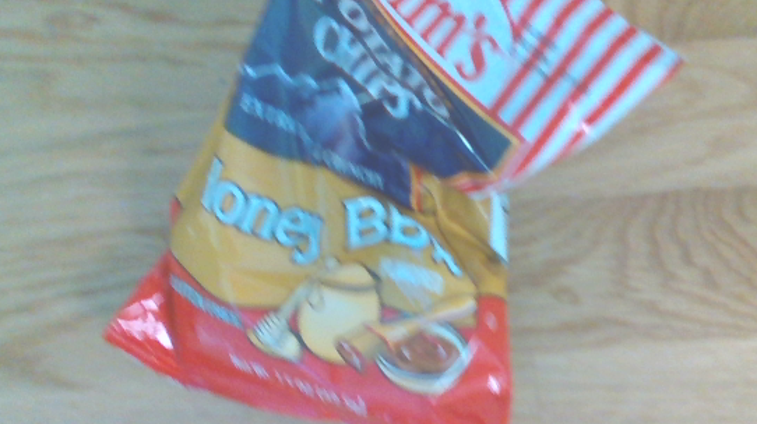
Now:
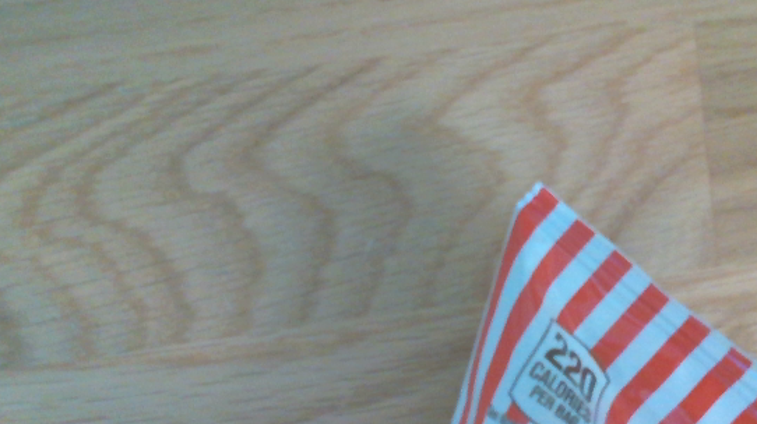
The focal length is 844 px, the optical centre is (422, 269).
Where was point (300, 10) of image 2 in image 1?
out of view
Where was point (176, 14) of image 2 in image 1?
out of view
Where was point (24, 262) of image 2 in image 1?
out of view
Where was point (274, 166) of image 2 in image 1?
out of view
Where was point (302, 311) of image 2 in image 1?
out of view
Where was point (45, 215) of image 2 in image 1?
out of view
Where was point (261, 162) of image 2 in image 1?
out of view
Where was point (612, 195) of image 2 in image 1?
out of view
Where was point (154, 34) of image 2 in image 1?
out of view
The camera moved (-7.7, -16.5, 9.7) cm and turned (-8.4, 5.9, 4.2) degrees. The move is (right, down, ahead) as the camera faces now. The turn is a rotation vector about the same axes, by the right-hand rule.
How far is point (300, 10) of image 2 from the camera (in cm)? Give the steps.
In image 1: out of view, so can't triangulate
Depth by eye ≈ 16.1 cm
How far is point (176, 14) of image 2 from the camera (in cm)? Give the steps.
In image 1: out of view, so can't triangulate
Depth by eye ≈ 15.8 cm
